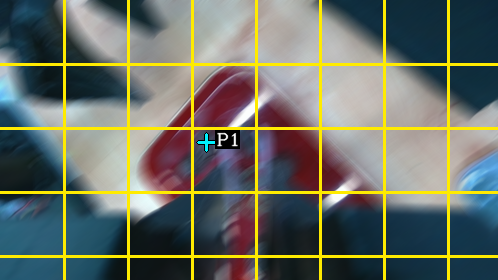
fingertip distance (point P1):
121mm
